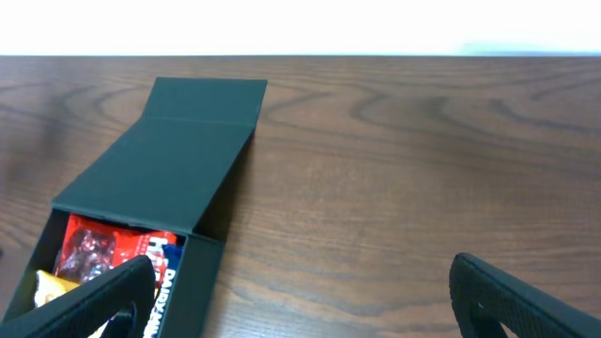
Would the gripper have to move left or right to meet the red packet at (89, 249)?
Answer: left
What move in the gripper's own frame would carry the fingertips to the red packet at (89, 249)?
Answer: left by 249mm, down by 166mm, forward by 212mm
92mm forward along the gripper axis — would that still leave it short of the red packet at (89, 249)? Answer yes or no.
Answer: yes
